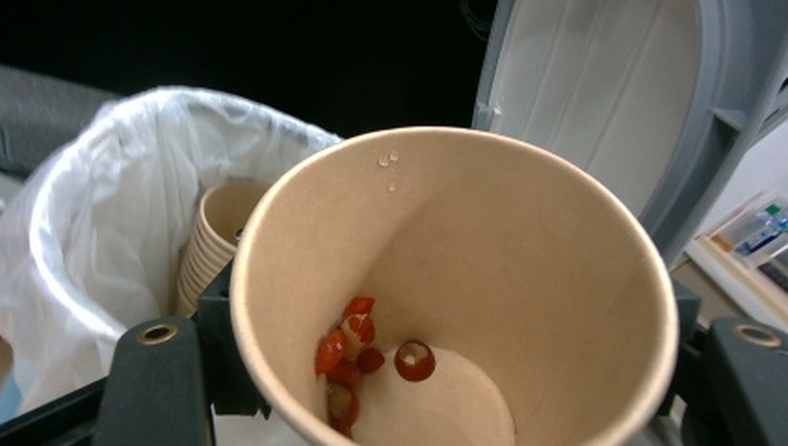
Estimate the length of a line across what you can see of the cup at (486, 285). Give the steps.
Real size ≈ 7.4 cm
Opposite edges: (231, 288), (669, 284)
Size in pixels = √((669 − 231)² + (288 − 284)²) = 438 px
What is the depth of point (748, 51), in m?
0.09
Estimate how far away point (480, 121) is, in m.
0.26
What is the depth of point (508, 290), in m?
0.12
